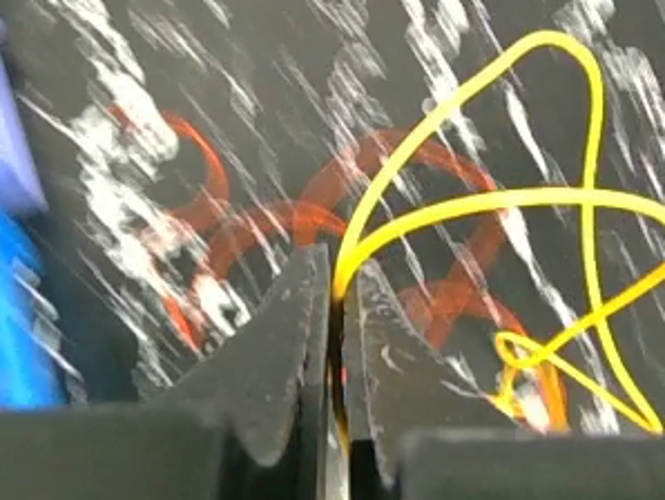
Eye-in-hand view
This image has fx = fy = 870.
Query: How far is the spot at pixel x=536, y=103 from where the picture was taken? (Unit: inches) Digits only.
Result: 22.4
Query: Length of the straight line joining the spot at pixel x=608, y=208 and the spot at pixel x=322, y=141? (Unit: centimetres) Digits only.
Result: 18.8
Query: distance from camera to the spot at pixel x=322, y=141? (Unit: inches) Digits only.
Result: 21.7
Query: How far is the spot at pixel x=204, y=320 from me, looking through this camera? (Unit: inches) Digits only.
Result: 20.3
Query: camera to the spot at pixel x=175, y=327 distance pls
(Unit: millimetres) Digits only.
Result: 514
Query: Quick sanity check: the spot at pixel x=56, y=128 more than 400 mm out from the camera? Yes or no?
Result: Yes
